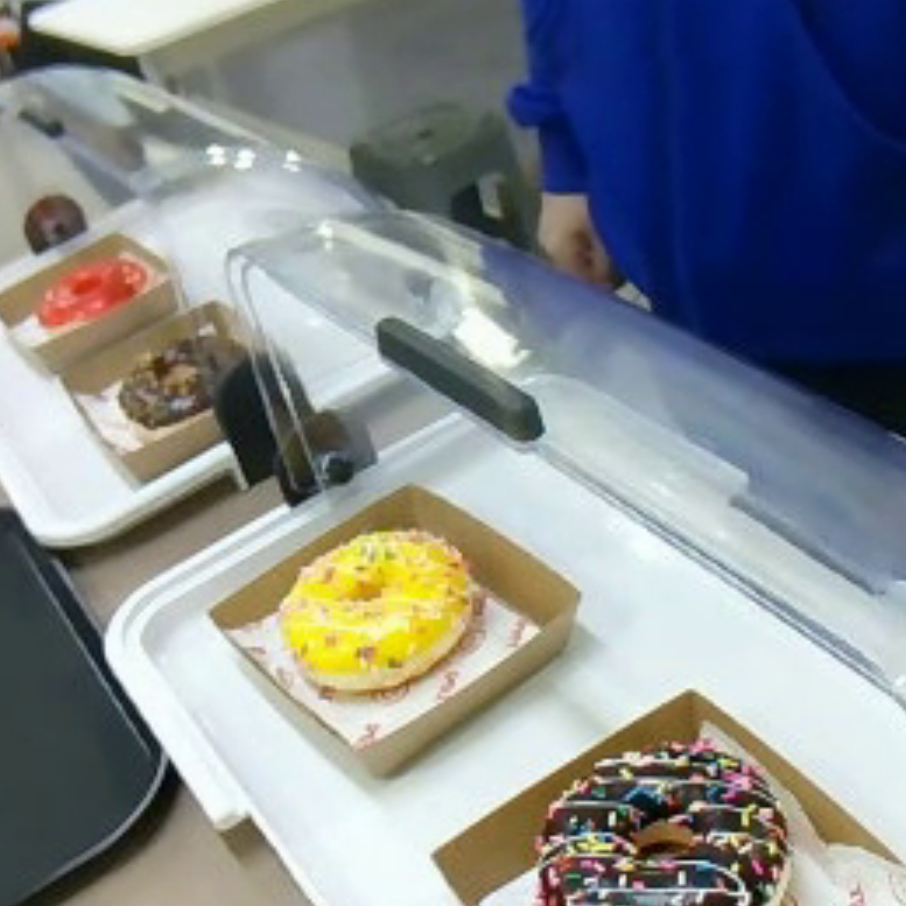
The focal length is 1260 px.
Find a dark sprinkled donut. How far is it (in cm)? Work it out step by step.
Location: (662, 858)
Opposite edges: (540, 855), (788, 855)
Span in pixels = 788 - 540 = 248 px
Actual span: about 9.0 cm
Distance = focal length * actual span / span in pixels = 1260 * 9.0 / 248 = 45.7 cm
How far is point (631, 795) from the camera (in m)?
0.465
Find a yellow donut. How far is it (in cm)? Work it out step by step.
Location: (376, 613)
Opposite edges: (295, 654), (467, 568)
Span in pixels = sqrt((467 - 295)^2 + (654 - 568)^2) = 192 px
Actual span: about 8.9 cm
Distance = focal length * actual span / span in pixels = 1260 * 8.9 / 192 = 58.4 cm
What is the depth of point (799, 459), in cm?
39.2
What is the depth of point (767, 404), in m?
0.426
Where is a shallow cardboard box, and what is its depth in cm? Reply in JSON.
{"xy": [508, 571], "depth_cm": 59.8}
